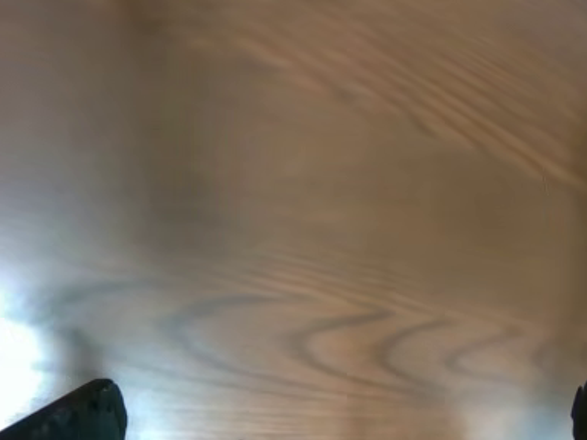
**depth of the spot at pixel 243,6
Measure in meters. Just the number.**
0.395

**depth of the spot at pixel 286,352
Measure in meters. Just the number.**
0.454

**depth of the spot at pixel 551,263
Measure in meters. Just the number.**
0.576

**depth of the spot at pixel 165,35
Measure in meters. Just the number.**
0.378

